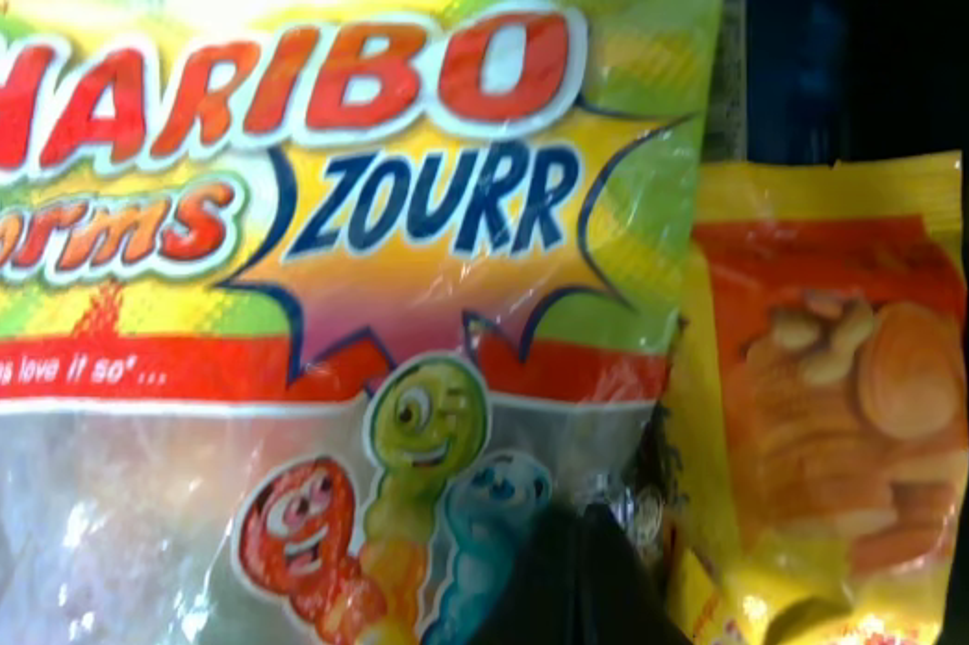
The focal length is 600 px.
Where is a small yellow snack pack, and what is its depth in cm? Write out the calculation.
Location: (819, 432)
Edges: (665, 413), (964, 409)
Apparent size = √((964 − 665)² + (413 − 409)²) = 299 px
Physical size ≈ 4.5 cm
Distance = focal length × physical size ÷ apparent size = 600 × 4.5 ÷ 299 = 9.0 cm
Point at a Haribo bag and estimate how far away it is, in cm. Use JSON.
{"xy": [338, 201], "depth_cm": 8.2}
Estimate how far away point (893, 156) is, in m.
0.11
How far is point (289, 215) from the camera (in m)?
0.08
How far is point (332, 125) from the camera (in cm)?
8.4
